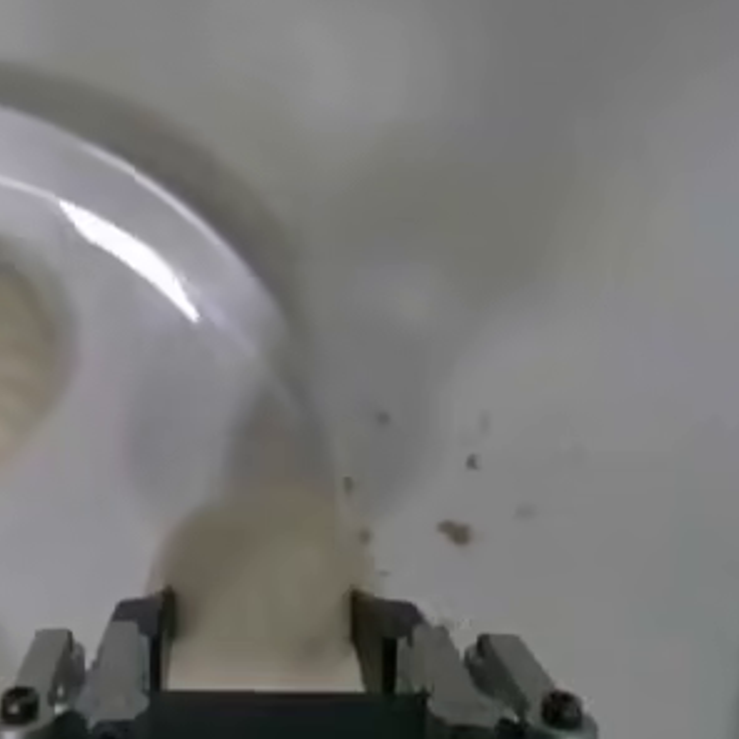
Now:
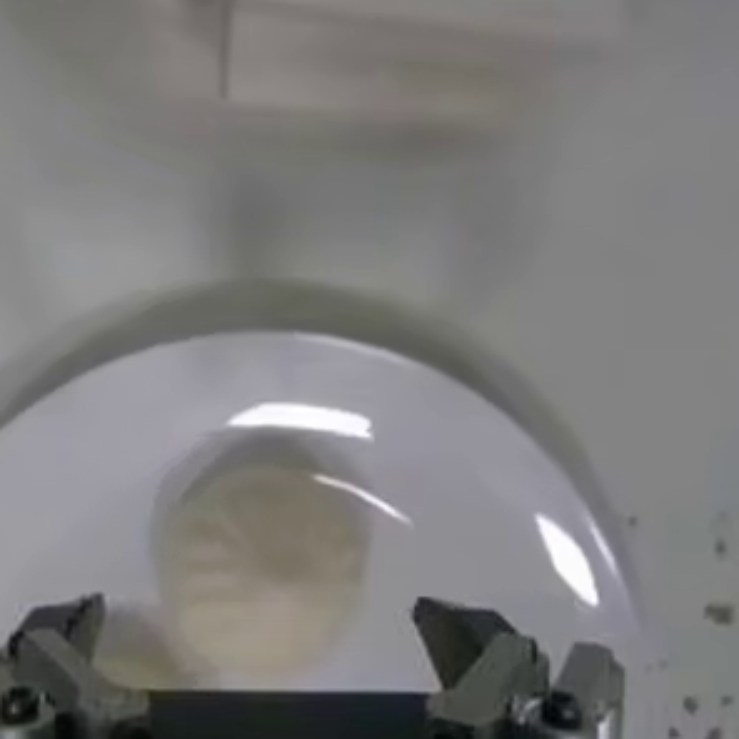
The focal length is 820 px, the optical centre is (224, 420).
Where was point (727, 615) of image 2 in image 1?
[465, 535]
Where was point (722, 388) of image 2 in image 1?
[508, 291]
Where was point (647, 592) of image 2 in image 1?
[382, 494]
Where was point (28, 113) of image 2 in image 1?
out of view
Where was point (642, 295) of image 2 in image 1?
[440, 172]
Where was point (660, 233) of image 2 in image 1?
[473, 108]
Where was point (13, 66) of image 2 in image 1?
out of view
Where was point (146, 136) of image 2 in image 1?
out of view
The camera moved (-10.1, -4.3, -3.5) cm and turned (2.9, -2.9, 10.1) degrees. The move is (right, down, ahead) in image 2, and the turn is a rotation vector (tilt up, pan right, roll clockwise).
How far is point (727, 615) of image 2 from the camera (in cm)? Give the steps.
Match in image 1: (465, 535)
Lens distortion: small
Without the rotation = (465, 535) rotated by (-2.9, 2.9, -10.1) degrees = (533, 531)
Disparity in x = 533 - 727 = -194 px
Pixels from centre = 533 - 224 = 309 px
Depth = (focal length * move right - pixels from centre * move ahead) / disparity = (820 * (-10.1) - 309 * (-3.5)) / (-194) = (-8282 - (-1081.5)) / (-194) = -7200.5 / (-194) = 37.1 cm
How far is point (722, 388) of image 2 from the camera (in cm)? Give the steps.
Match in image 1: (508, 291)
Lens distortion: small
Without the rotation = (508, 291) rotated by (-2.9, 2.9, -10.1) degrees = (529, 279)
Disparity in x = 529 - 722 = -193 px
Pixels from centre = 529 - 224 = 305 px
Depth = (focal length * move right - pixels from centre * move ahead) / disparity = (820 * (-10.1) - 305 * (-3.5)) / (-193) = (-8282 - (-1067.5)) / (-193) = -7214.5 / (-193) = 37.4 cm
